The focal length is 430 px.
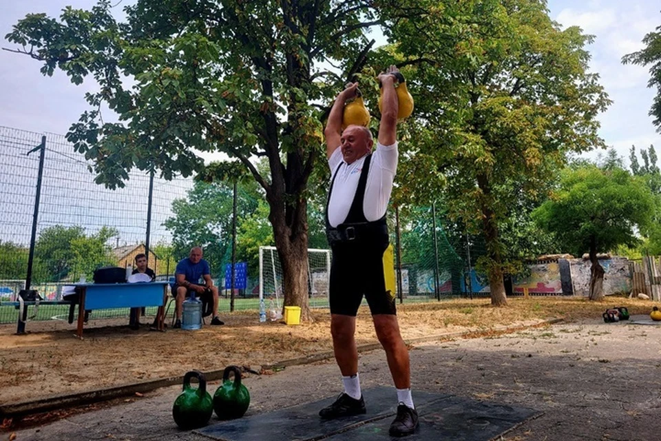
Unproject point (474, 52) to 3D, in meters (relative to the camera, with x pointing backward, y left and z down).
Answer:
(-8.78, -2.90, -3.40)

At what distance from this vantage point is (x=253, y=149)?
29.3 ft

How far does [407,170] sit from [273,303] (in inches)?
229

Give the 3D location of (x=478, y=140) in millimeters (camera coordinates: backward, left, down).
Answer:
(-11570, -3933, -2136)

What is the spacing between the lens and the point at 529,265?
81.0ft

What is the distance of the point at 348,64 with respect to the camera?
10.5 metres

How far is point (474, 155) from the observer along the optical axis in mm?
12078

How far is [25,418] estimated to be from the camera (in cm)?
342

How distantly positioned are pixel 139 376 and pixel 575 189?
52.6 ft

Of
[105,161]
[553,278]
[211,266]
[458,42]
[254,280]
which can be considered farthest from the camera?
[254,280]

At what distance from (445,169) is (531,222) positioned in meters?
14.9

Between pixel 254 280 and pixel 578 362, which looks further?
pixel 254 280

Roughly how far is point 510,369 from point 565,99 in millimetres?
13511

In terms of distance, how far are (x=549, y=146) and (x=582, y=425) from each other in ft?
44.4

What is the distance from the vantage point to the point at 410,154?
10258mm

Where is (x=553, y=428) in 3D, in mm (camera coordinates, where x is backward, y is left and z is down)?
(-2674, -1375, 1277)

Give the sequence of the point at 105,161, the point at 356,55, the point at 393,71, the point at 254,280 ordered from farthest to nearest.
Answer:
1. the point at 254,280
2. the point at 356,55
3. the point at 105,161
4. the point at 393,71

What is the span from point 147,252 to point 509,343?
7.94 m

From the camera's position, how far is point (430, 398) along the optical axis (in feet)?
11.2

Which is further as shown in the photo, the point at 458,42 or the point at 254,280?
the point at 254,280

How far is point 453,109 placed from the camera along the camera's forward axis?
10.1m

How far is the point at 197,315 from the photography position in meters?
8.20
